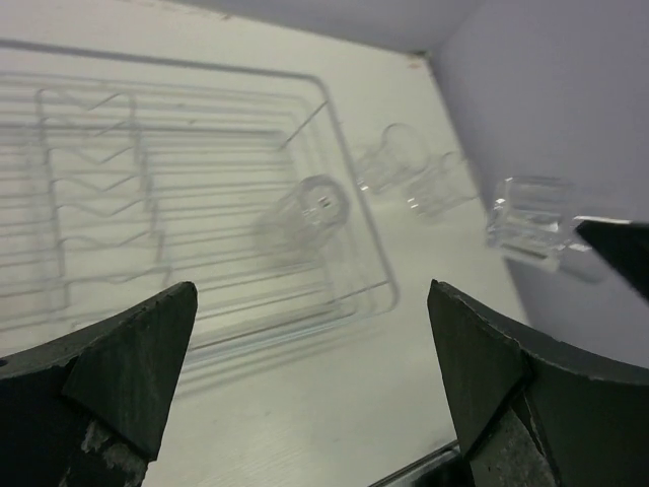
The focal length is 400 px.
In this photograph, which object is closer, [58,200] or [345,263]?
[58,200]

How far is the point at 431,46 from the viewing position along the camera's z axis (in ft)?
2.86

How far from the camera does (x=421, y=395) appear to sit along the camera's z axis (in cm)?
54.6

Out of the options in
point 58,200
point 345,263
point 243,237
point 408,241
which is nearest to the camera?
point 58,200

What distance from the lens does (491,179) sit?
815 millimetres

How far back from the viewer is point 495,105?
0.79 metres

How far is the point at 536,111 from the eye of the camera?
2.384 ft

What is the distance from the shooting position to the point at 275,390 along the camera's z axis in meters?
0.45

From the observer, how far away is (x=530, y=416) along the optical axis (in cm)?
7.9

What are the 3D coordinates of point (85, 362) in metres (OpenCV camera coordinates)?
(-0.054, 0.025, 0.086)

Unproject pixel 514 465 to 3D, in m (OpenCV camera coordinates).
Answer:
(0.041, 0.048, 0.086)

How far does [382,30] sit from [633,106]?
0.46 metres

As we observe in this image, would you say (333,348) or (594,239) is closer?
(594,239)

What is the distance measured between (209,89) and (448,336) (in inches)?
21.14

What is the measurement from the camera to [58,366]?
0.256 ft

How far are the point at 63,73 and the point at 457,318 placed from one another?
1.774 ft

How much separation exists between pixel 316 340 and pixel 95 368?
1.380 feet

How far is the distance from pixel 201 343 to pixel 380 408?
243 millimetres

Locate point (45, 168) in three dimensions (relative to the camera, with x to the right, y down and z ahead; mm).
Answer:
(-303, -83, 415)

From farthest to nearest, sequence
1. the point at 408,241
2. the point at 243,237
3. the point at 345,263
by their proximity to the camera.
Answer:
the point at 408,241 > the point at 345,263 > the point at 243,237

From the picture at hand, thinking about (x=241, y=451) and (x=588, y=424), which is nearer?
(x=588, y=424)

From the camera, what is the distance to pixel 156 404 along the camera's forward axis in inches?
4.72

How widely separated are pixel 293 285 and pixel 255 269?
0.05 metres
